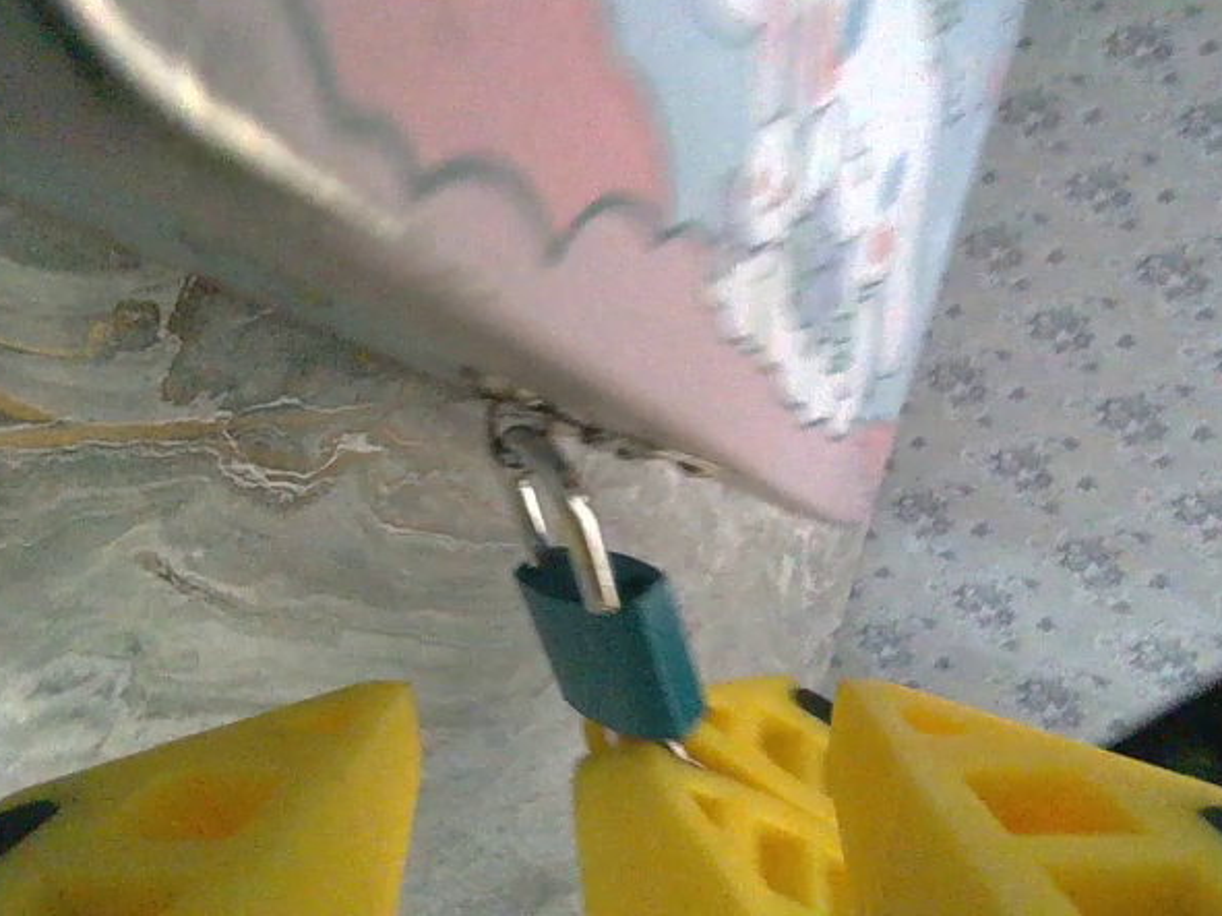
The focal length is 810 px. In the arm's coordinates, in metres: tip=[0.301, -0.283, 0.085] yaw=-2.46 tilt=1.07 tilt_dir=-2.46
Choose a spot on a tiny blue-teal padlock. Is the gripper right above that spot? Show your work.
Tiny blue-teal padlock: at (604, 611)
Where the gripper would land: (232, 560)
Gap right in the image ≈ 0.012 m
Gap up in the image ≈ 0.004 m
Image right, in the arm's axes = (cos(yaw), sin(yaw)) = (cos(-2.46), sin(-2.46)) = (-0.777, -0.630)
Image up, in the arm's axes = (-sin(yaw), cos(yaw)) = (0.630, -0.777)
Move = gap right · image right + gap up · image up = 0.012 · (-0.777, -0.630) + 0.004 · (0.630, -0.777) = (-0.007, -0.011) m
Target = tip + move = (0.301, -0.283) + (-0.007, -0.011) = (0.294, -0.294) m
Distance to move = √((-0.007)² + (-0.011)²) = 0.013 m
Lined up (within 0.02 m)? 0.013 < 0.02, so yes
